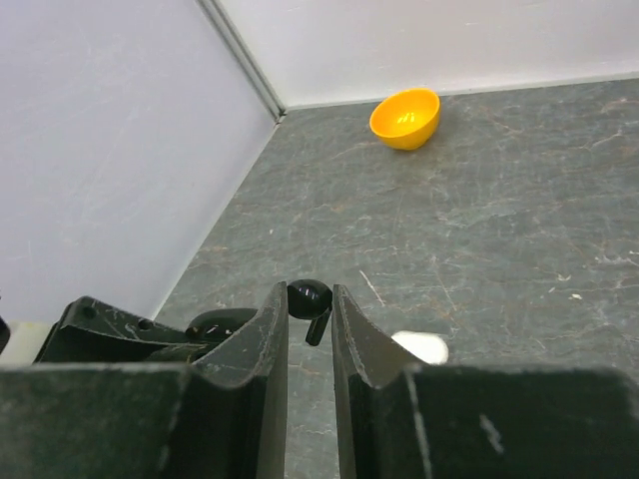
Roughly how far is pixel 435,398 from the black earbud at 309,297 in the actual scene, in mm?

115 millimetres

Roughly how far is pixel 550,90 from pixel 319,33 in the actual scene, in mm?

414 millimetres

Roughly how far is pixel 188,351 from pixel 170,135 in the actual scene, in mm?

615 millimetres

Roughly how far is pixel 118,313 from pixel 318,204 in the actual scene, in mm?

459 millimetres

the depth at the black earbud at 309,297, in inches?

6 inches

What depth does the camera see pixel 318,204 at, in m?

0.67 metres

